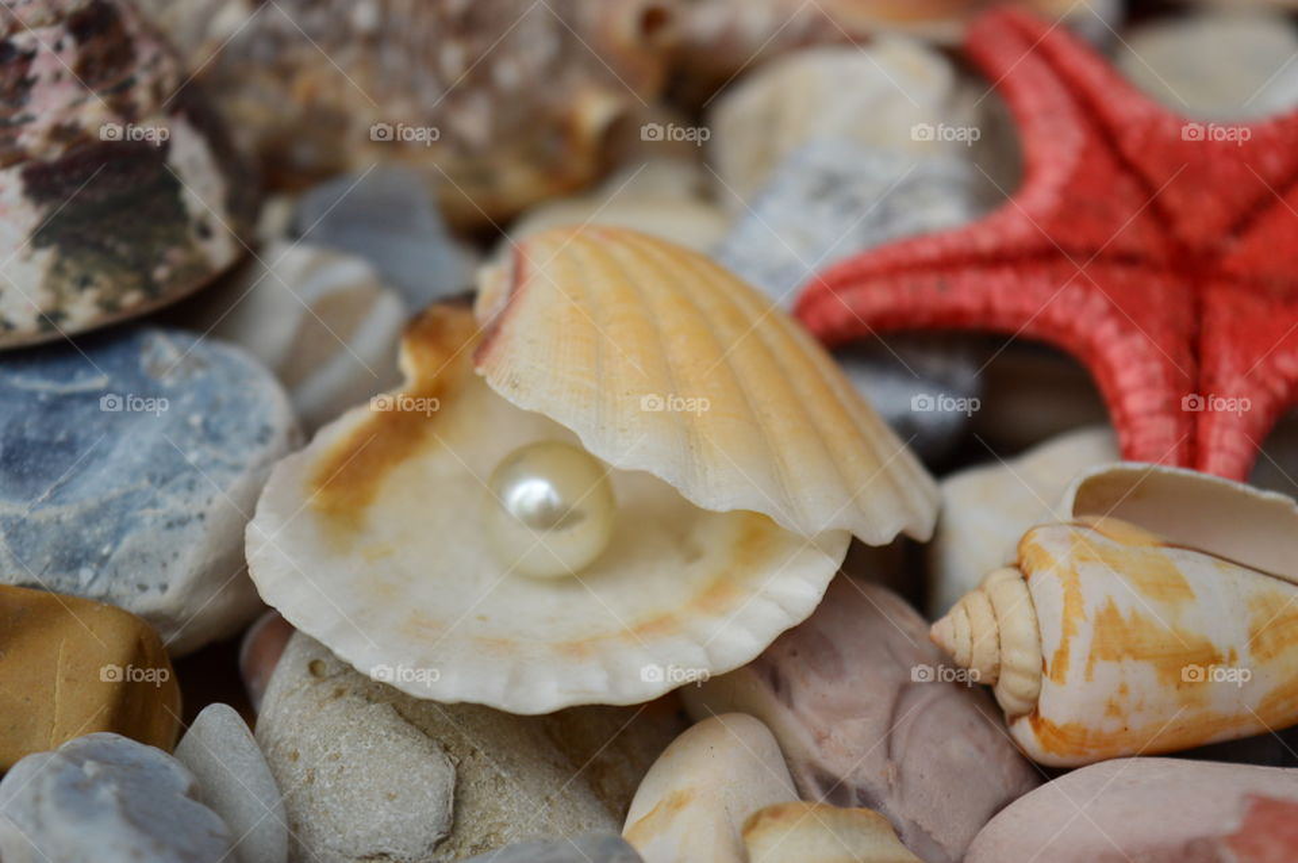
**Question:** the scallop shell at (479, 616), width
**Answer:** About 36 mm

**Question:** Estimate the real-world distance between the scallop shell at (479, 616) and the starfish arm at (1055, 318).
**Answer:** About 49 mm

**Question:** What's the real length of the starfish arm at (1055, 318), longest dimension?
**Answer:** About 30 mm

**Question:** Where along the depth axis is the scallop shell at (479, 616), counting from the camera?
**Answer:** About 109 mm

